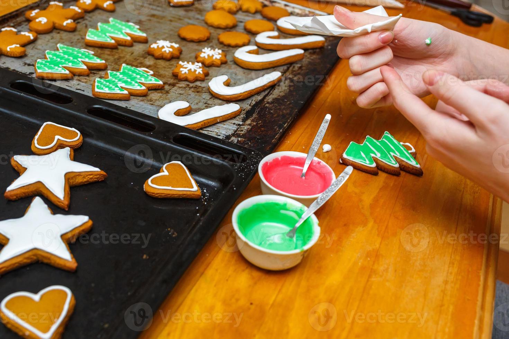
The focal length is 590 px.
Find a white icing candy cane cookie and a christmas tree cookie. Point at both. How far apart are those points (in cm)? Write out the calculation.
White icing candy cane cookie: pixel (198, 117), depth ≈ 68.7 cm
Christmas tree cookie: pixel (382, 156), depth ≈ 66.2 cm
Offset in the image plane ≈ 21.4 cm
Depth offset = 68.7 - 66.2 = 2.5 cm
Distance = sqrt(offset in the image plane^2 + depth offset^2) = sqrt(21.4^2 + 2.5^2) = 21.5 cm
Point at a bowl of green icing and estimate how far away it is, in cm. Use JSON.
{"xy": [270, 224], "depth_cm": 54.9}
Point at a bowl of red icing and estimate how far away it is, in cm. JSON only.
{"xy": [291, 178], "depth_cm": 60.1}
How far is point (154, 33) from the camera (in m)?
0.87
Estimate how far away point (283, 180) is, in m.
0.60
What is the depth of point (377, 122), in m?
0.75
